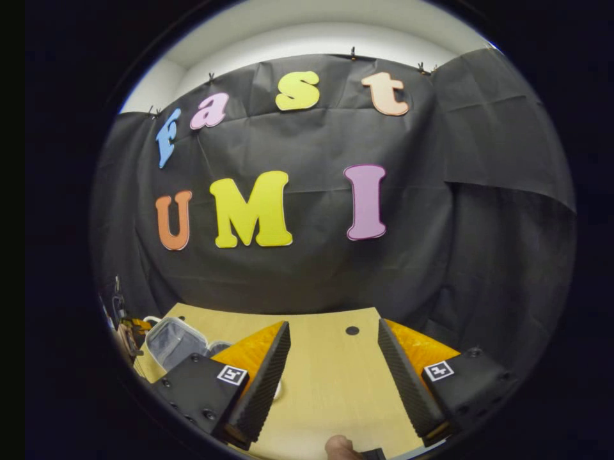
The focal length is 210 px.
For this image, determine the depth of the spot at <320, 239>.
=> I'd estimate 759 millimeters.
Length of the straight line joining the spot at <394, 260> and the spot at <398, 100>?
=> That's roughly 828 millimeters.
Straight-line distance, the spot at <197, 143> to the spot at <320, 239>?
=> approx 707 millimeters
